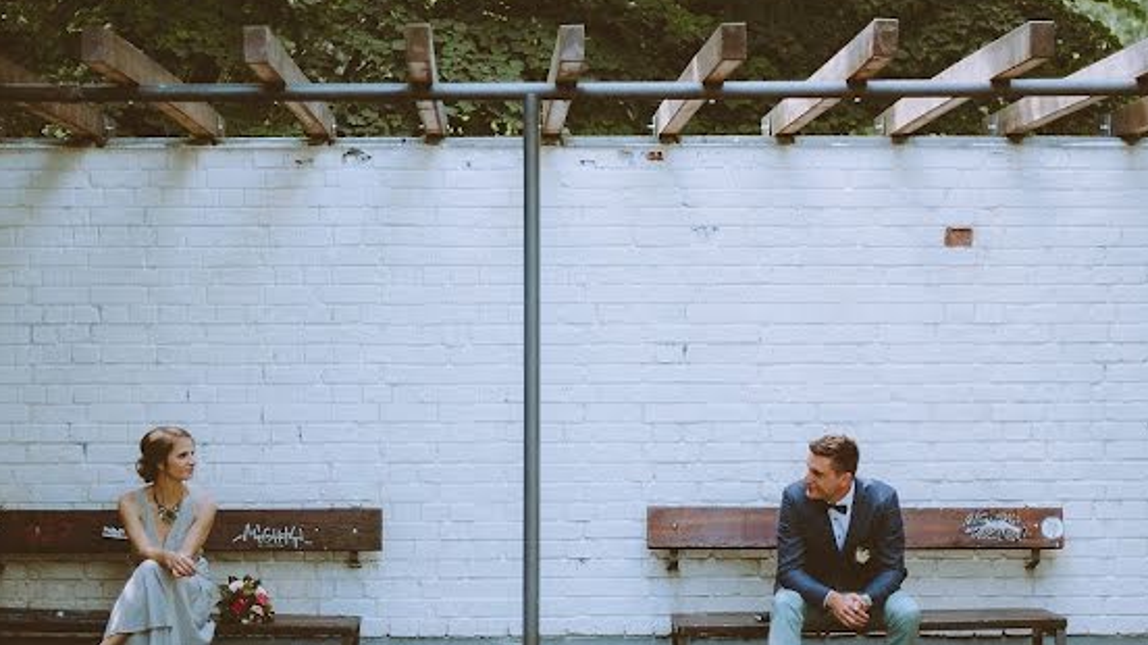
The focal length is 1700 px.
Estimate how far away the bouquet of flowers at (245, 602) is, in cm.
748.4
